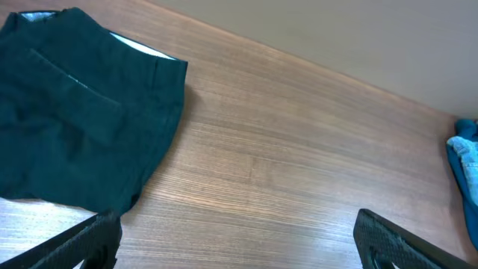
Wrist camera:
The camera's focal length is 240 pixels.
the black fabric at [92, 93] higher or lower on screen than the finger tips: Higher
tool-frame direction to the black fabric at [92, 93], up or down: Down
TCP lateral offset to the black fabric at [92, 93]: Left: 20.7 centimeters
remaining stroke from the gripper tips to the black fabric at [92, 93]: 25.7 centimeters
